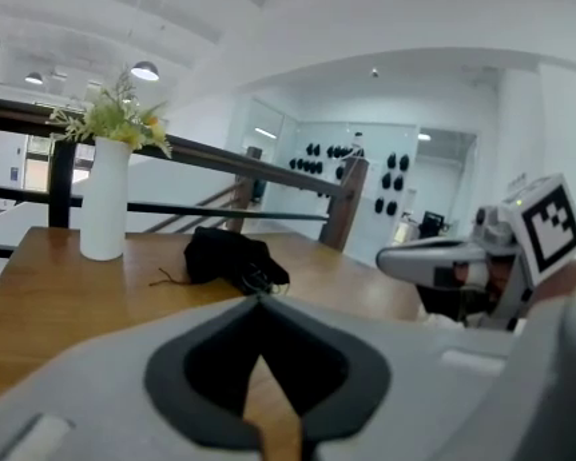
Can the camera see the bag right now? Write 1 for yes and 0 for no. 1
